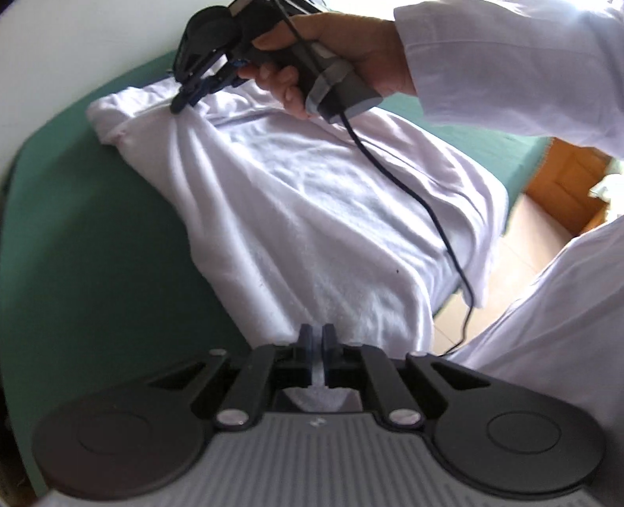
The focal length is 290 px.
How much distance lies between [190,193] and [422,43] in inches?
8.06

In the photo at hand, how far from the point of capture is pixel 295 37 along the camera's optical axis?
171 millimetres

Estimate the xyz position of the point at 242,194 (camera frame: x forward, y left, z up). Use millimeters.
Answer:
(227, 55, 48)

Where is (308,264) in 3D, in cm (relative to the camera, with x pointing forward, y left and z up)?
(19.3, 0.2, -0.7)

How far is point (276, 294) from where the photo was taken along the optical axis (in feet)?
0.59

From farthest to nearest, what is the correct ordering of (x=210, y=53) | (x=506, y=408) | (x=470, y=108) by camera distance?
(x=210, y=53)
(x=470, y=108)
(x=506, y=408)

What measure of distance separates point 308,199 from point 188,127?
0.564ft

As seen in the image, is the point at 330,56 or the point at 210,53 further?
the point at 210,53

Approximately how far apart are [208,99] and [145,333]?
0.28m

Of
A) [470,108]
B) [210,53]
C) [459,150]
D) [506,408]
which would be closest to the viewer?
[506,408]

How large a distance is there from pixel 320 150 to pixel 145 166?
0.18 m

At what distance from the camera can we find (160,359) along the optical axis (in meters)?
0.16

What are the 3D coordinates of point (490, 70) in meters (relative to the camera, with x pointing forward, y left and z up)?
(0.125, -0.105, 0.111)

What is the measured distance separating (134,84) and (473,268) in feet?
2.18

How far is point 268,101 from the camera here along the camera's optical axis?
12.54 inches

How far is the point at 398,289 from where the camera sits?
18.0 centimetres

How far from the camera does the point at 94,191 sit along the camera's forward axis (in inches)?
10.02

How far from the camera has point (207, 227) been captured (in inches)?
7.96

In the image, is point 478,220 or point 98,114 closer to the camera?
point 478,220

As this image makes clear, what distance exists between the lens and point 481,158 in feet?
0.90

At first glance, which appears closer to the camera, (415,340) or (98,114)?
(415,340)

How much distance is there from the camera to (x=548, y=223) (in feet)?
4.25

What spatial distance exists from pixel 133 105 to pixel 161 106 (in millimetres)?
61
